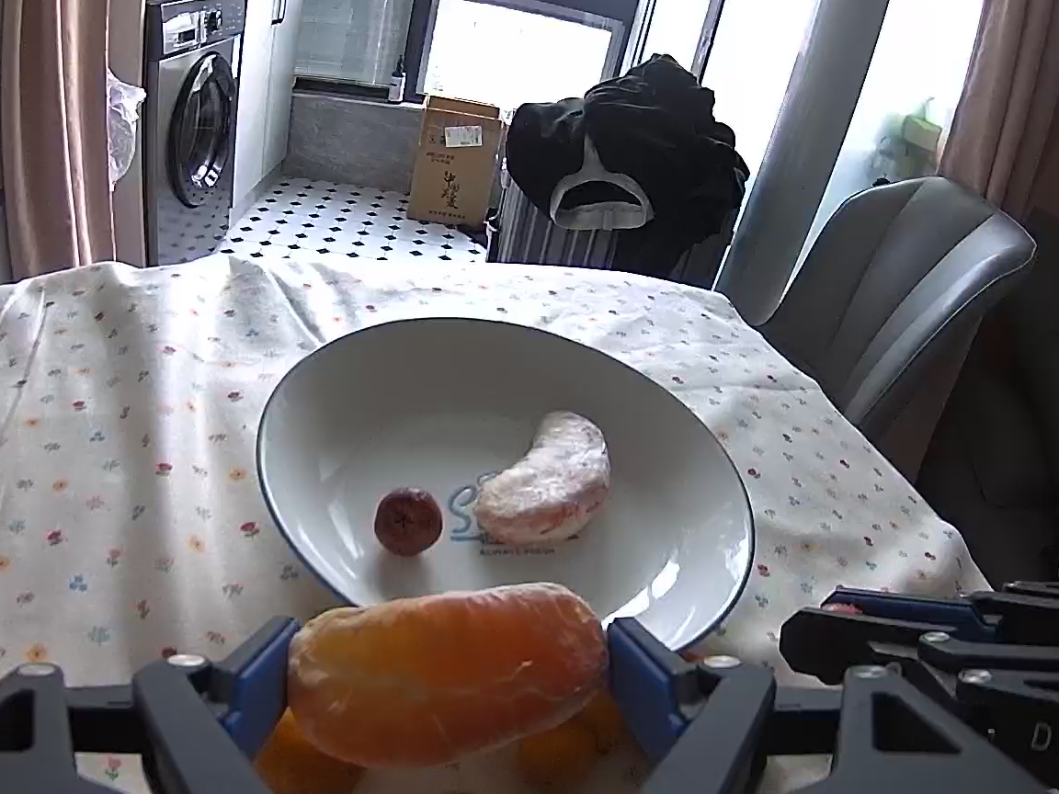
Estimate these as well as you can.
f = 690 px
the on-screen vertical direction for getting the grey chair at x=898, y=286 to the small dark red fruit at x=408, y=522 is down
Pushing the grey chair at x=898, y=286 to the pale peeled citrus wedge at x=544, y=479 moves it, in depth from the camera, closer
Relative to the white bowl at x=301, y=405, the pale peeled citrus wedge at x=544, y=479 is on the right in the image.
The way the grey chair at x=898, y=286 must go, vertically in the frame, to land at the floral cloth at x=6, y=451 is down.
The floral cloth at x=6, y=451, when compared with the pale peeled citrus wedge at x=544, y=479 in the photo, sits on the left.
